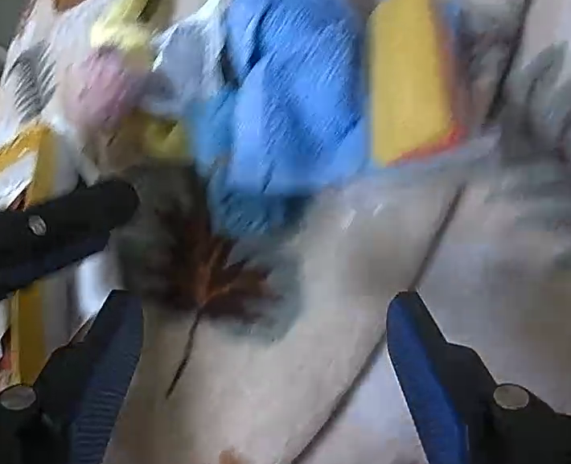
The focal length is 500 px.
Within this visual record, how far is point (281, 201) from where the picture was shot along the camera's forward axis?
8.10 inches

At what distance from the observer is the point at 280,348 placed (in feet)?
0.65

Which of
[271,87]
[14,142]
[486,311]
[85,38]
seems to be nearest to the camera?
[486,311]

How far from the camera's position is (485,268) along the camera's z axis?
0.16 meters

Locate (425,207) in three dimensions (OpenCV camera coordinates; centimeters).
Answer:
(5.1, -0.8, 17.5)

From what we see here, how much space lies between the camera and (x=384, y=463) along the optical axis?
0.511 ft

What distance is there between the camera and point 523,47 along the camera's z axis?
0.569 feet

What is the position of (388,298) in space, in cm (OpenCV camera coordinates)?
(3.7, 2.4, 17.5)

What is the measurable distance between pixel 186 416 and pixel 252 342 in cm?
4.9

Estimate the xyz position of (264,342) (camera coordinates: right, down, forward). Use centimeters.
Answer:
(-0.8, 4.6, 20.4)

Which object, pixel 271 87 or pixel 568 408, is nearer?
pixel 568 408

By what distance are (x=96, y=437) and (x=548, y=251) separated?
142mm

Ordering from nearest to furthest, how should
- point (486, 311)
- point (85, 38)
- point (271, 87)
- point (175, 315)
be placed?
1. point (486, 311)
2. point (271, 87)
3. point (175, 315)
4. point (85, 38)

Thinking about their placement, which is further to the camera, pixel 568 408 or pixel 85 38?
pixel 85 38

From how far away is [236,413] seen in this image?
20.0 centimetres

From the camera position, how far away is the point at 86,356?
0.303ft

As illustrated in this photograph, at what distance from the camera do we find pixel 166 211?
0.27 meters

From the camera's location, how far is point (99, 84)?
24.1cm

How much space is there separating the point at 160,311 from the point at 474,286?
154 mm

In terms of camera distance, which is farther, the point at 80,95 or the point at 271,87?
the point at 80,95

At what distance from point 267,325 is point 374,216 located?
0.06 metres

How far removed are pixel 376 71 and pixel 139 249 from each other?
0.16 meters

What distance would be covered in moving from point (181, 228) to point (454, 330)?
151mm
